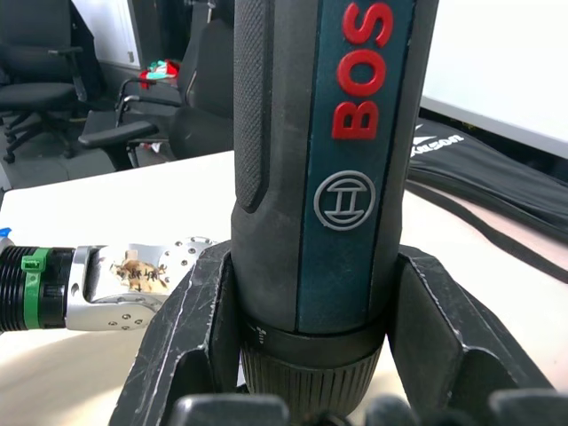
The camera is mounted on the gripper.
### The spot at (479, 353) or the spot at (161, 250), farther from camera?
The spot at (161, 250)

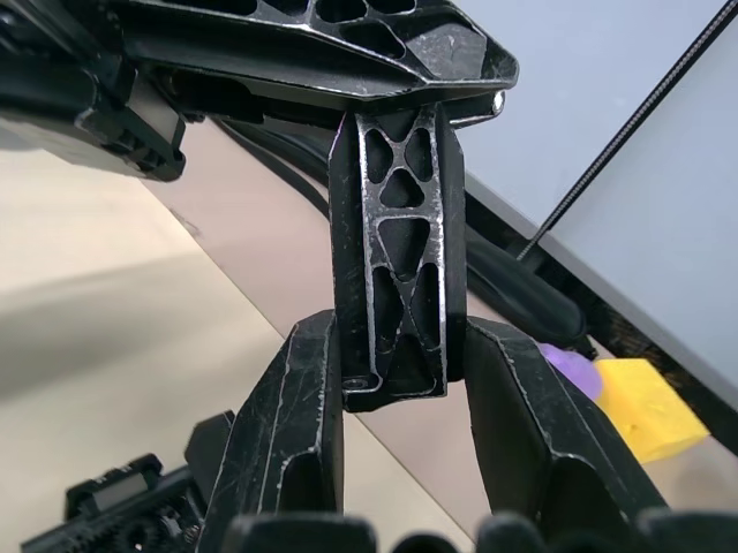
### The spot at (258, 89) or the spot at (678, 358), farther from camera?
The spot at (678, 358)

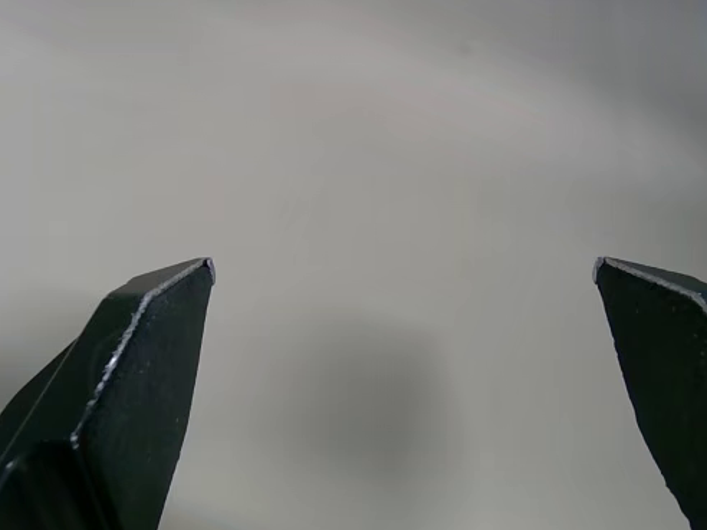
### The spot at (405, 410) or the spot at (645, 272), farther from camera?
The spot at (405, 410)

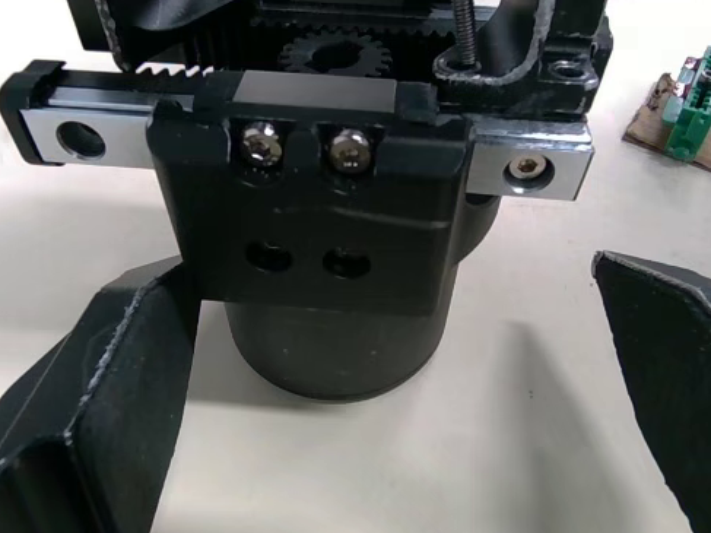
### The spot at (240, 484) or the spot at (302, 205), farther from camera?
The spot at (240, 484)

